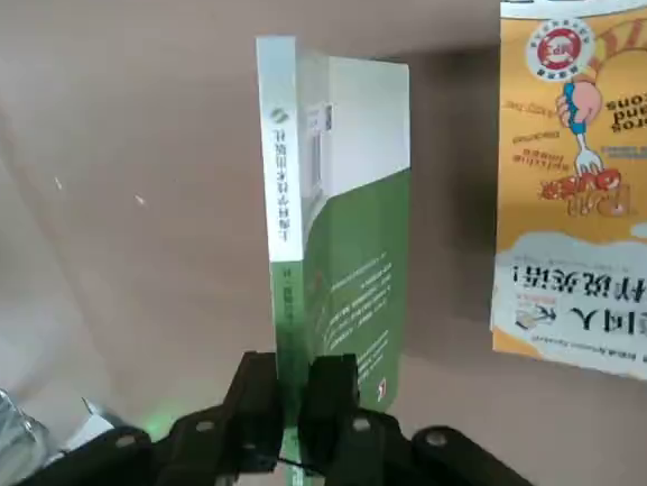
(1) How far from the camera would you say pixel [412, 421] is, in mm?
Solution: 439 mm
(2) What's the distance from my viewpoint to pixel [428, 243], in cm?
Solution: 33.6 cm
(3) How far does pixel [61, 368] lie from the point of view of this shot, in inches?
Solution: 37.7 in
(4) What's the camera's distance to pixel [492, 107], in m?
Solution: 0.268 m
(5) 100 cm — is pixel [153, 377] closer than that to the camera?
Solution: yep
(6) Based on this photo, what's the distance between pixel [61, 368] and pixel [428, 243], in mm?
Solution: 951 mm
